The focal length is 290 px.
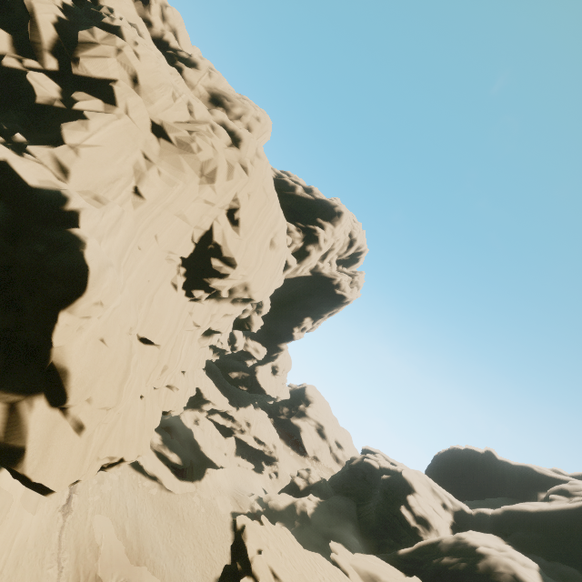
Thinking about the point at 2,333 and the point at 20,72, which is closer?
the point at 2,333

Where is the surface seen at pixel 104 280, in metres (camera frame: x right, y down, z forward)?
(-4.69, -0.26, 7.30)

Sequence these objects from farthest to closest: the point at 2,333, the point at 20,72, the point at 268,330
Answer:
the point at 268,330 → the point at 20,72 → the point at 2,333

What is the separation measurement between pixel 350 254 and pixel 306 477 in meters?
38.6

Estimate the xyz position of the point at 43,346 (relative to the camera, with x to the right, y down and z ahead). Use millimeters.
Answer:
(-6506, 1445, 7641)

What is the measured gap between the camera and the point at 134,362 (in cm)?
1057

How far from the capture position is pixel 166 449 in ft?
126

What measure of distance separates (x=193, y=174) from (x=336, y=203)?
1231 inches

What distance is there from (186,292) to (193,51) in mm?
33081

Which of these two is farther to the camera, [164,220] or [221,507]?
[221,507]

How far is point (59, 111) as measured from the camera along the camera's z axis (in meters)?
12.3

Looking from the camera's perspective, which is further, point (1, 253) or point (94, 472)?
point (94, 472)

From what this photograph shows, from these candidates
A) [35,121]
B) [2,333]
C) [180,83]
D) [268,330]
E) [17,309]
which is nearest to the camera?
[2,333]

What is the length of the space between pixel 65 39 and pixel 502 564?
48.7 meters

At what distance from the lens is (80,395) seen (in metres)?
7.69

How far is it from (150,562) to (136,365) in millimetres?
28140

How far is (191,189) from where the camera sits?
15.5m

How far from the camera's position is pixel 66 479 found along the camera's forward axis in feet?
24.1

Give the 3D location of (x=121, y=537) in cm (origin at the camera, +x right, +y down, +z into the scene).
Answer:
(-1565, 2279, 2686)

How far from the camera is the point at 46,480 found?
21.6 ft

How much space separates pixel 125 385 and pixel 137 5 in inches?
1506

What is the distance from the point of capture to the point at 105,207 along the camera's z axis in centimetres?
1032

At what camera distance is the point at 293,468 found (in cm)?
7912
